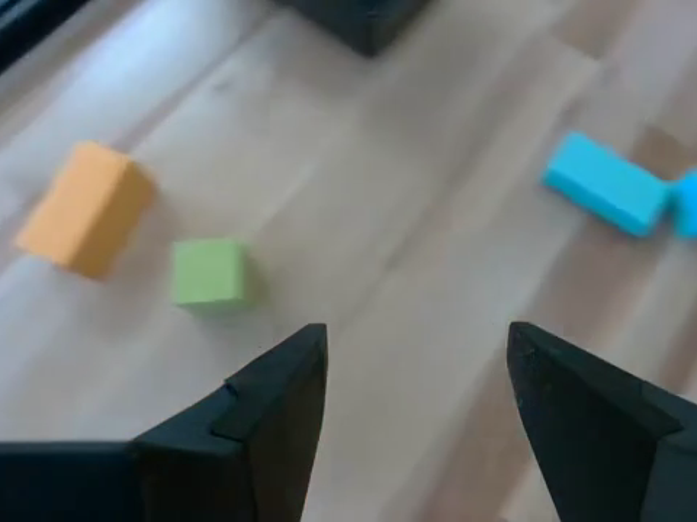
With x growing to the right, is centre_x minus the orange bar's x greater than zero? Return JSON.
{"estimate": "yes"}

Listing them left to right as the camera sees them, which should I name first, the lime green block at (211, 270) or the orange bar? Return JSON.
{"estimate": "the orange bar"}

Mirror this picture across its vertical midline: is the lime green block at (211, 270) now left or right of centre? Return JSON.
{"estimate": "right"}

